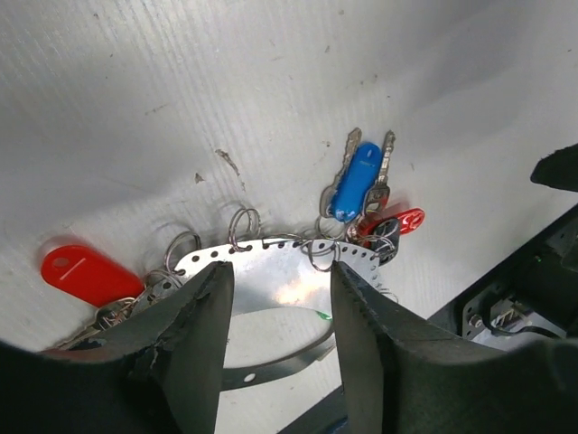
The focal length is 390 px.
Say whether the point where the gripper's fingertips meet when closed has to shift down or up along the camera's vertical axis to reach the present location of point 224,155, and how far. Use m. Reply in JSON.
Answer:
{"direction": "up", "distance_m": 0.049}

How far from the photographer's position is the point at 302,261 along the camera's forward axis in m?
0.241

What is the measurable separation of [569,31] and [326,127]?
208 millimetres

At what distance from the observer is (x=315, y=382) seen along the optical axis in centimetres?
30.7

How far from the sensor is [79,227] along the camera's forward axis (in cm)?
16.7

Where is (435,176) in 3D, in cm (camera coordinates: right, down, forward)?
(10.2, -2.8, 27.3)

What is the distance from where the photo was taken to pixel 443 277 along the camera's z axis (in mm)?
336

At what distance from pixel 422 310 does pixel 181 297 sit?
0.943ft

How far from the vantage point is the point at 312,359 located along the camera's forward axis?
29.1 cm

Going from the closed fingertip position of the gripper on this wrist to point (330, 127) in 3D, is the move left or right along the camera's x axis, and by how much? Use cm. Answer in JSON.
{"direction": "right", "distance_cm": 2.6}

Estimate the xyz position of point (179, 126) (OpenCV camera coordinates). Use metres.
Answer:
(-0.048, -0.040, 0.171)

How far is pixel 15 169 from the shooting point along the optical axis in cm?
14.7

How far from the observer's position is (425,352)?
0.065 m

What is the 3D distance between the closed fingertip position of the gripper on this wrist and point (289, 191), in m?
0.075

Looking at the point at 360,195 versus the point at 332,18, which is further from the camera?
the point at 360,195

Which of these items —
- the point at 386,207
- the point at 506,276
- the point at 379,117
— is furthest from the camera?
the point at 506,276

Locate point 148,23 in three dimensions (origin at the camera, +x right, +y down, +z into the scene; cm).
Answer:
(-5.4, -7.4, 14.8)

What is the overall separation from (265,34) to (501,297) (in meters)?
0.363

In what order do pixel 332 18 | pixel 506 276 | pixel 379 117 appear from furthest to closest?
pixel 506 276 → pixel 379 117 → pixel 332 18

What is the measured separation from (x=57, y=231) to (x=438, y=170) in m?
0.231

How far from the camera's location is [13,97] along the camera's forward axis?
137mm

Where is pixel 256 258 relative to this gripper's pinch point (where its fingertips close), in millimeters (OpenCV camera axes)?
(-16, 3, 72)

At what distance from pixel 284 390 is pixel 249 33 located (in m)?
0.241

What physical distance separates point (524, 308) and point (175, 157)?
1.351ft

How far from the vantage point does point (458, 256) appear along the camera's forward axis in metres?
0.332

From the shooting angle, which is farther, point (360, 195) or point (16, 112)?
point (360, 195)

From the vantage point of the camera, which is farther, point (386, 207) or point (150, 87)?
point (386, 207)
